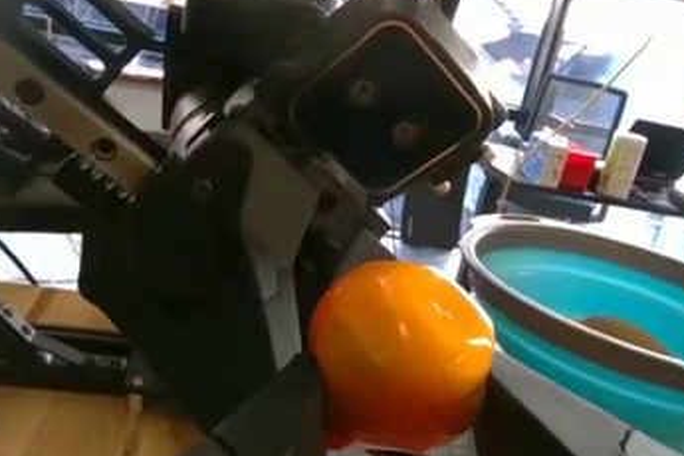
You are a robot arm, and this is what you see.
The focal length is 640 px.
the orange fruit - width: 1 inch
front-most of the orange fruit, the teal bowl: the orange fruit
